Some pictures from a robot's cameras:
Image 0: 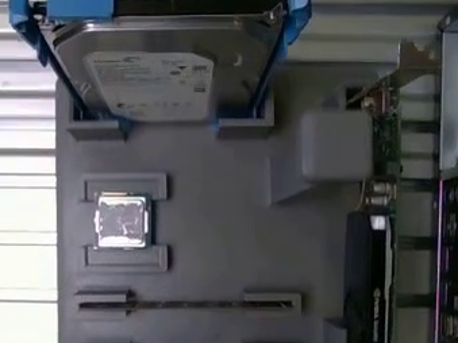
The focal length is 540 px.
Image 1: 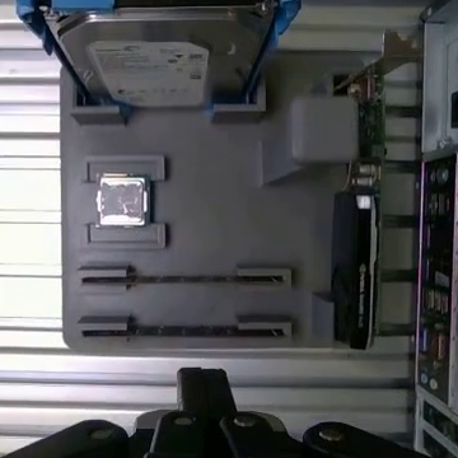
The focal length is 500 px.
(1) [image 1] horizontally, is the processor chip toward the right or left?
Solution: left
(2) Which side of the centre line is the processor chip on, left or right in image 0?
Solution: left
